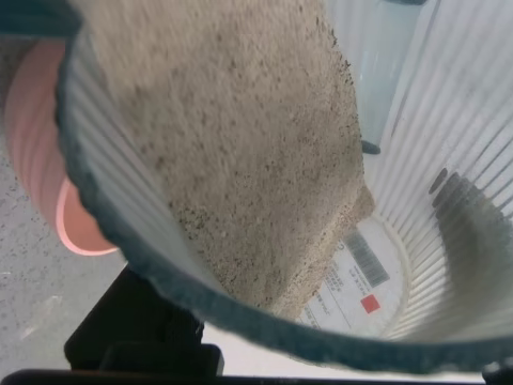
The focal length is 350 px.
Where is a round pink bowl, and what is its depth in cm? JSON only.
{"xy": [36, 139], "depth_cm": 13.3}
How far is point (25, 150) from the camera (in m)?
0.138
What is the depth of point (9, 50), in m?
0.155
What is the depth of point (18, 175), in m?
0.151
